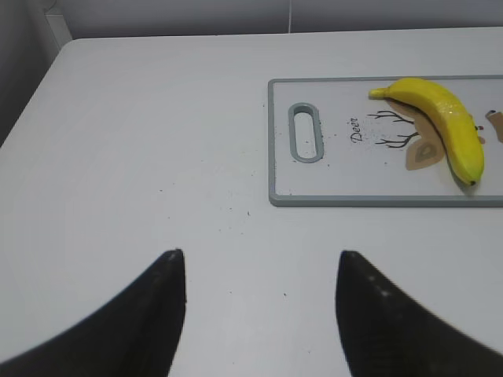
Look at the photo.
Query: How far left/right must the TCP travel to sit in line with the banana? Tell me briefly.
Result: Maybe 9.0 in right.
Query: Which direction, left or right, aligns the end effector with the board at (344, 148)? Tell me briefly.
Result: Should be right.
Query: How far to go forward till I'm level with the banana? Answer in a sentence.
Result: That'd be 13.4 in.
